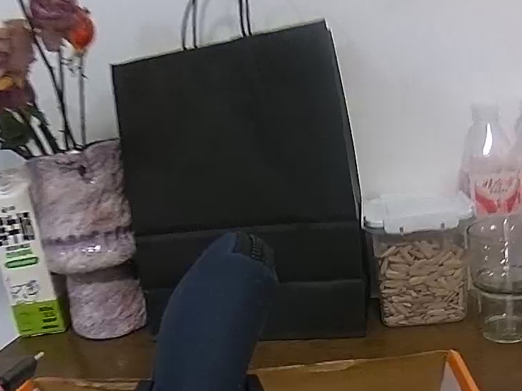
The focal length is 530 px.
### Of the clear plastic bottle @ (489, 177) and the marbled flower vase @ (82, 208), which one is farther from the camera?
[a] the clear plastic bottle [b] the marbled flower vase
b

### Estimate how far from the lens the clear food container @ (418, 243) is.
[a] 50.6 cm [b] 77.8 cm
a

